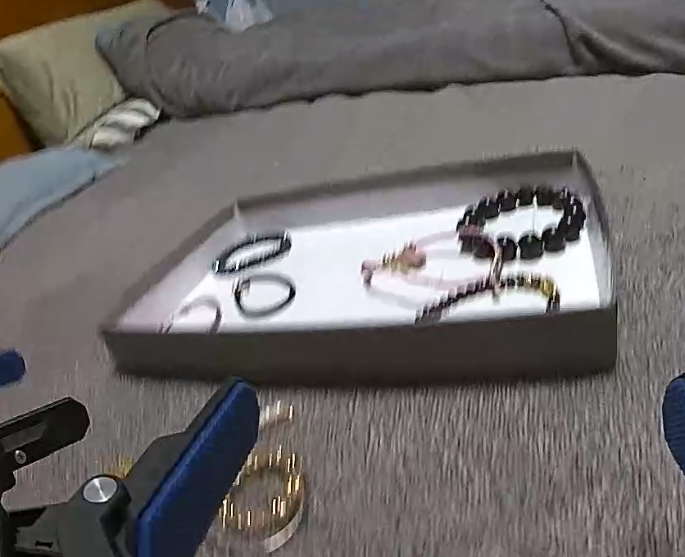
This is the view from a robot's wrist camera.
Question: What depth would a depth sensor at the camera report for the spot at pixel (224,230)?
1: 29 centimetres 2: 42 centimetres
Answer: 2: 42 centimetres

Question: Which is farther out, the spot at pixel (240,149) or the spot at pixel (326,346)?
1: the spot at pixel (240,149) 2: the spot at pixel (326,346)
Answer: 1: the spot at pixel (240,149)

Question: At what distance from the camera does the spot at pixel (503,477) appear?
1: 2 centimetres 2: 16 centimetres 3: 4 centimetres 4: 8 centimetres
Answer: 2: 16 centimetres

